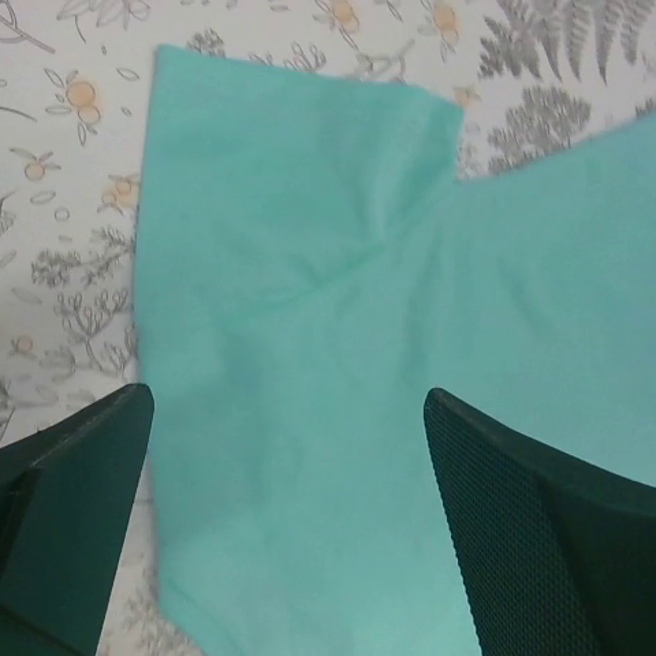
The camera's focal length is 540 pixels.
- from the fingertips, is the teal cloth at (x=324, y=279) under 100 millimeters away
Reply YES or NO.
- NO
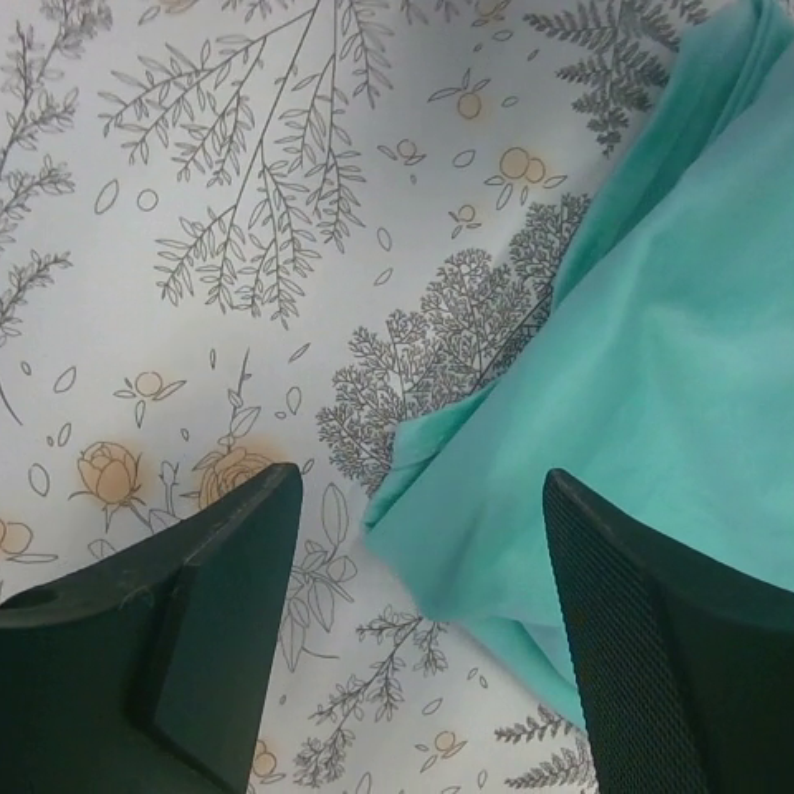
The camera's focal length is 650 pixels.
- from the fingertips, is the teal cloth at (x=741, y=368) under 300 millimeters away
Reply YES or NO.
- YES
